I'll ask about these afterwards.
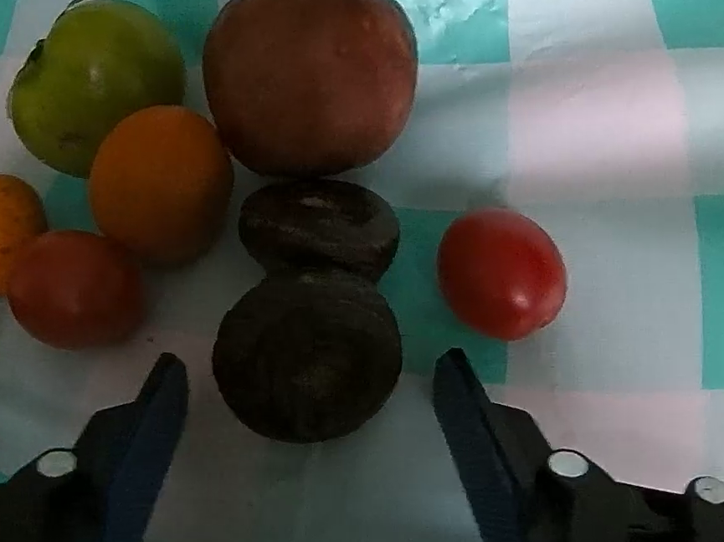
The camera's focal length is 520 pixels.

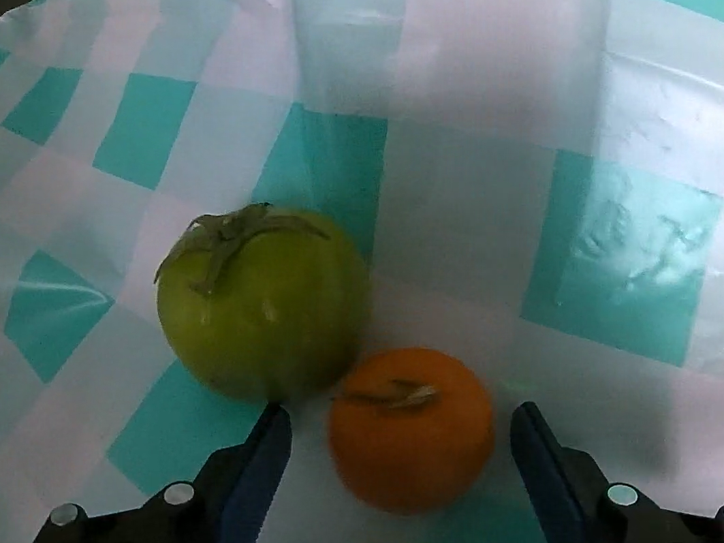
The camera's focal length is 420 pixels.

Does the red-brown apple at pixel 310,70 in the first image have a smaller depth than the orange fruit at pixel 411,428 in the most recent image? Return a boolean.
false
